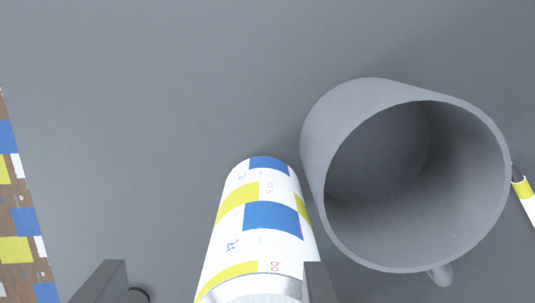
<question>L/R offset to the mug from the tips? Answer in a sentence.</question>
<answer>With respect to the gripper tips, the lateral displacement of the mug is 111 mm to the right.</answer>
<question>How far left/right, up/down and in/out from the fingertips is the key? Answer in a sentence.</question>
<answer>The hand-frame displacement from the fingertips to the key is 84 mm to the left, 119 mm down and 121 mm forward.</answer>
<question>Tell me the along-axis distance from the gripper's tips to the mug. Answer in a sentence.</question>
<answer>Measured along the approach axis, the fingertips are short of the mug by 129 mm.</answer>
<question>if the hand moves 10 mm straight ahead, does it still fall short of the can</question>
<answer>yes</answer>
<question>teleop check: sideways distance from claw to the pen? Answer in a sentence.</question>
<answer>Lining my fingers up with the pen takes a sideways move of 194 mm to the right.</answer>
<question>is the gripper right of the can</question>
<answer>no</answer>
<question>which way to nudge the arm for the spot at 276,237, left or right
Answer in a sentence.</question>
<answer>To line up with the spot at 276,237, the gripper must shift right.</answer>
